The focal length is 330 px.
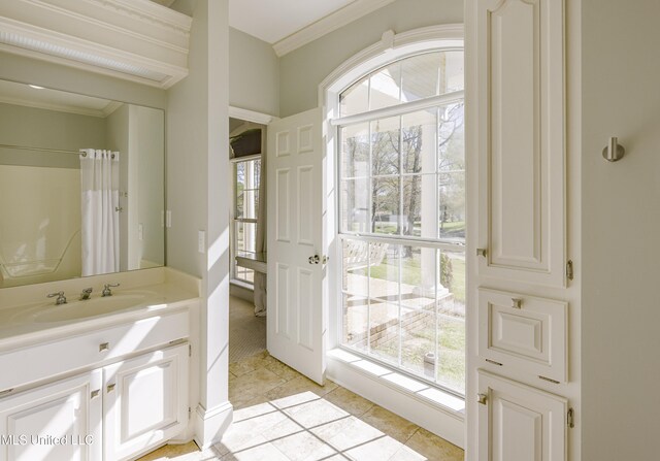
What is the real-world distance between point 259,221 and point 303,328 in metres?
1.95

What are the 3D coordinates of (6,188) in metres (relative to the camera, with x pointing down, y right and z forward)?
(-0.23, -1.78, 1.81)

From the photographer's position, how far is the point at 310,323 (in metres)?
2.74

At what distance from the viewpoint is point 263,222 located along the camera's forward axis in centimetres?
436

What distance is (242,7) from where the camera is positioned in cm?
248

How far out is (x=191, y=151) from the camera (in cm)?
213

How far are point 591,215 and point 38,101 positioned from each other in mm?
2738

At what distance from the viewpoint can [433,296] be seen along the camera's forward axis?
2244mm

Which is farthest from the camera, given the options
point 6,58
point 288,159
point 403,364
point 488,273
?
point 288,159

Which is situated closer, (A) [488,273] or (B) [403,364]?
(A) [488,273]

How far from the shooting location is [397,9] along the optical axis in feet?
7.32

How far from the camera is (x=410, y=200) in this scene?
234 cm

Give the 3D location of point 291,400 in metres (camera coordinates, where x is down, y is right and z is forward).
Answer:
(1.27, -0.29, 2.46)

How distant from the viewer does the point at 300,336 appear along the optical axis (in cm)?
283

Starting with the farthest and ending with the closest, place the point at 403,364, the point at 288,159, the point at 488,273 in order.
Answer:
the point at 288,159 → the point at 403,364 → the point at 488,273

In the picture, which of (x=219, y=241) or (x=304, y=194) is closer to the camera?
(x=219, y=241)

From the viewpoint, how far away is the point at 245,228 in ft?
16.5

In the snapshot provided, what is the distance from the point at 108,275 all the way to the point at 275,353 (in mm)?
1588

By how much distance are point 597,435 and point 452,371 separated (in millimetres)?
1195

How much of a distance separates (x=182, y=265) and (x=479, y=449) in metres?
1.97

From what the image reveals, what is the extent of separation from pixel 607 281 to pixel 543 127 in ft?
1.75

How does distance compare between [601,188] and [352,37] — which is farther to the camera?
[352,37]

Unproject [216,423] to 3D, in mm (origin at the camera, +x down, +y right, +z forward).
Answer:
(1173, -693, 2000)
